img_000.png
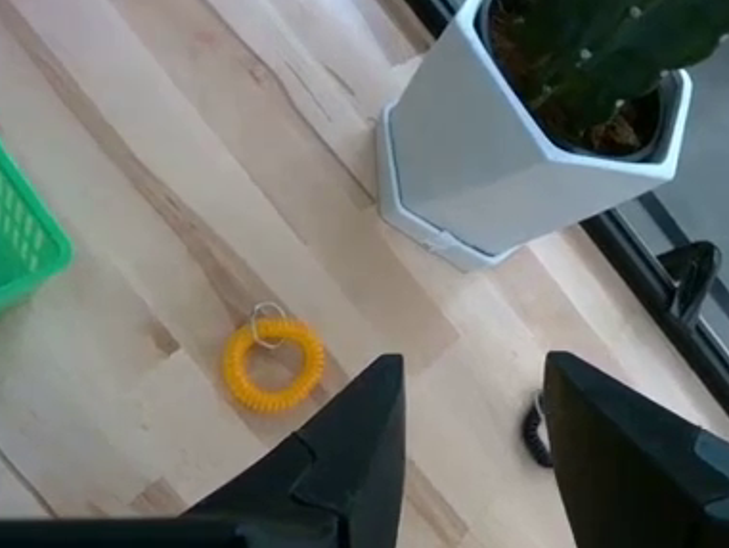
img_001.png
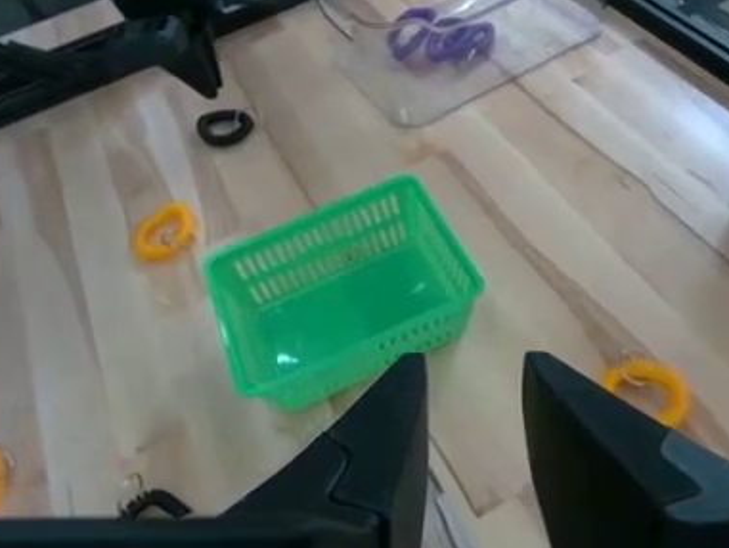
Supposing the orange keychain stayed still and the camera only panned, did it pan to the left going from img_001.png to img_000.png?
Yes.
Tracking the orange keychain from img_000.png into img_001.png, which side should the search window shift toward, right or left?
Left.
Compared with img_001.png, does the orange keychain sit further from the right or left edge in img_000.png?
Left.
